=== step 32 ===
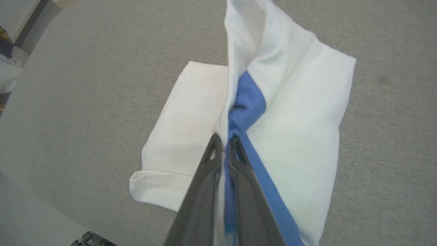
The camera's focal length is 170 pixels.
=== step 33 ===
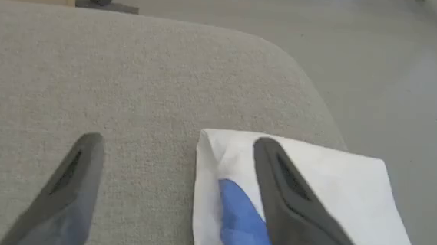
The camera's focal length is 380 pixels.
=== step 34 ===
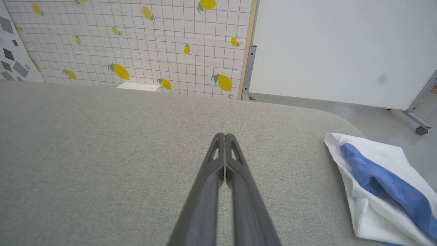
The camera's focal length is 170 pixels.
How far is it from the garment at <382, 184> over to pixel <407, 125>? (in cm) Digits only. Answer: 136.4
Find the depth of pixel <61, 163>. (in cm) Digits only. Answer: 23.6
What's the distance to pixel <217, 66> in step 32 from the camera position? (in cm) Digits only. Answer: 22.3
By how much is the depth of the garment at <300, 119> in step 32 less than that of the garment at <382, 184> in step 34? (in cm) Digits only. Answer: 5.7
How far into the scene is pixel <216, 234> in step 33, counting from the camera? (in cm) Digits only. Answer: 23.1
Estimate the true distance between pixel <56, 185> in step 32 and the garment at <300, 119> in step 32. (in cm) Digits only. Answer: 38.3
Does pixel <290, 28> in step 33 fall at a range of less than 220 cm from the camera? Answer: Yes
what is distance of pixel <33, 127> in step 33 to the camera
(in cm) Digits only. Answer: 23.8
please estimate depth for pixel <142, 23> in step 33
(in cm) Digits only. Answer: 36.0
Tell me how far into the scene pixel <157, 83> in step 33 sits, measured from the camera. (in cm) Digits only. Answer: 30.8
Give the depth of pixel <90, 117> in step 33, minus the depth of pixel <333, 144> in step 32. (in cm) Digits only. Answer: 11.2
